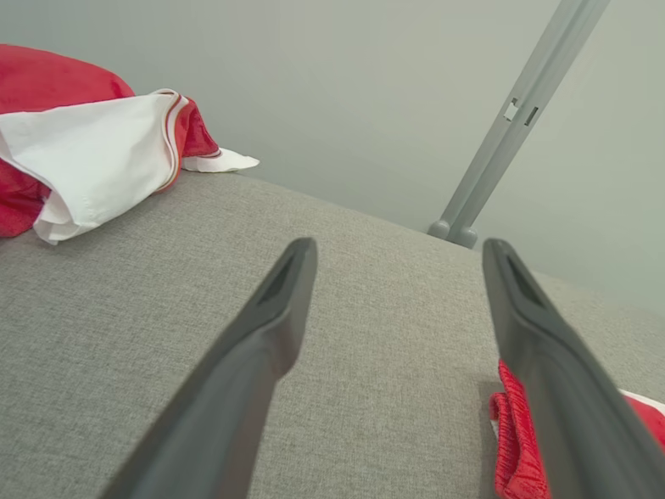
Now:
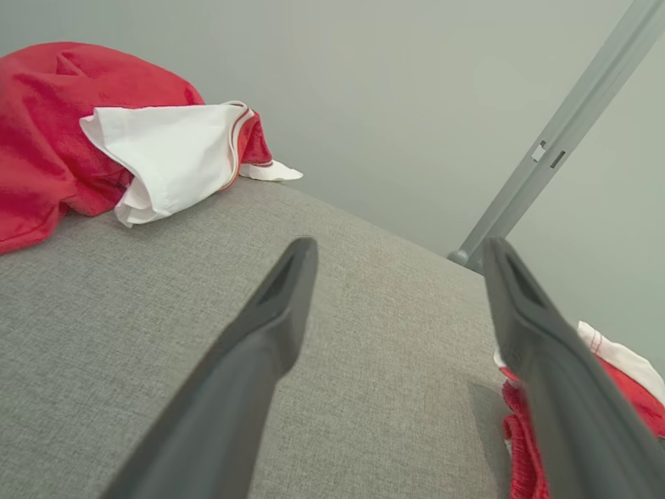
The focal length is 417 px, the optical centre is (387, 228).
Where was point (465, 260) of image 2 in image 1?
[446, 231]
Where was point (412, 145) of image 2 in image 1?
[378, 117]
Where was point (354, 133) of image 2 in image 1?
[315, 110]
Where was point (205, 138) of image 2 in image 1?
[132, 135]
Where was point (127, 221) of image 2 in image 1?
[50, 238]
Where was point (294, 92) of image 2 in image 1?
[246, 72]
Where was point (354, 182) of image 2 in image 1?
[323, 161]
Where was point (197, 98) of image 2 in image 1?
[125, 90]
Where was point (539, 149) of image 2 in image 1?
[512, 107]
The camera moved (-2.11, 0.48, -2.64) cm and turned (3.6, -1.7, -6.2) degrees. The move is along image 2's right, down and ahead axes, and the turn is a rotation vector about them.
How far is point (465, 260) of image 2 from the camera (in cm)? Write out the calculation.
Match in image 1: (446, 231)
Lens distortion: small
Corrected for the turn = (446, 231) rotated by (-3.6, 1.7, 6.2) degrees = (457, 264)
Parallax in x = 457 - 465 = -8 px, too small to triangulate
Depth by eye ≈ 84.4 cm
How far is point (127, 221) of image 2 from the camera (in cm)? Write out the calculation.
Match in image 1: (50, 238)
Lens distortion: too large to triangulate
Depth by eye ≈ 27.0 cm
